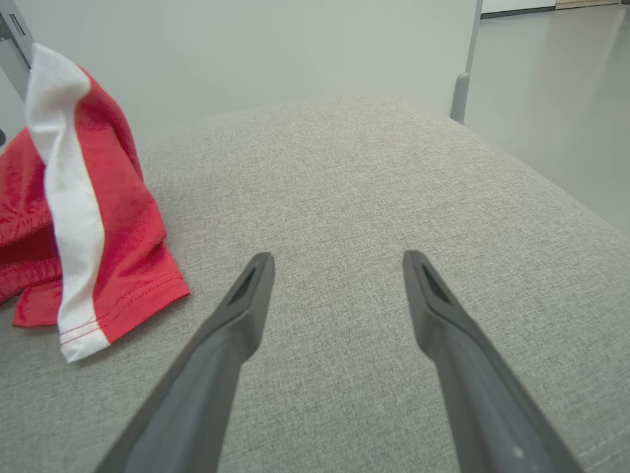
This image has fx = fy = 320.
In the comparison between the surface at (624, 96) and the surface at (313, 173), the closer to the camera is the surface at (313, 173).
Between the surface at (537, 117) and the surface at (107, 301), the nearer to the camera turns out to be the surface at (107, 301).
A straight line from the surface at (624, 96) to the surface at (601, 19) would be 1877 millimetres long.
In camera coordinates, the surface at (601, 19) has a depth of 2619 millimetres.
